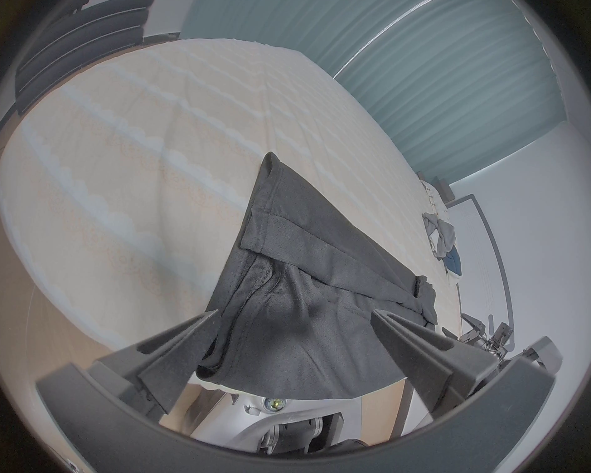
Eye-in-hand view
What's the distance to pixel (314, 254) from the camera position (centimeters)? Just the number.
17.3
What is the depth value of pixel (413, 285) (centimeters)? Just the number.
33.4
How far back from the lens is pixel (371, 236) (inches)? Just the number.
11.0
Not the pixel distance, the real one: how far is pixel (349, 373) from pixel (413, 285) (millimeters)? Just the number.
296
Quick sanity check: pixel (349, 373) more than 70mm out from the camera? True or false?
true
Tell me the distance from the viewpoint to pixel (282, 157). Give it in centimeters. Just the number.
20.6
